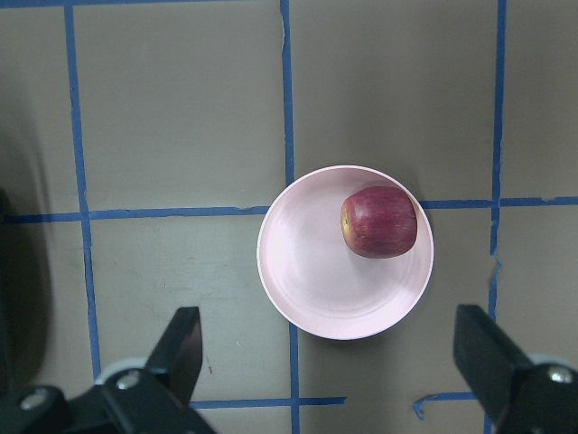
Operator: If a label said the apple is longer than the bowl at (338, 294), would the label be inaccurate?
A: no
B: yes
Robot: B
Operator: Which of the bowl at (338, 294) or the apple would throw a shadow covering less area if both stood equally far from a single light?
A: the apple
B: the bowl
Robot: A
Operator: Were the photo reflected across its horizontal midline, where would the apple end up, left or right?
A: left
B: right
Robot: B
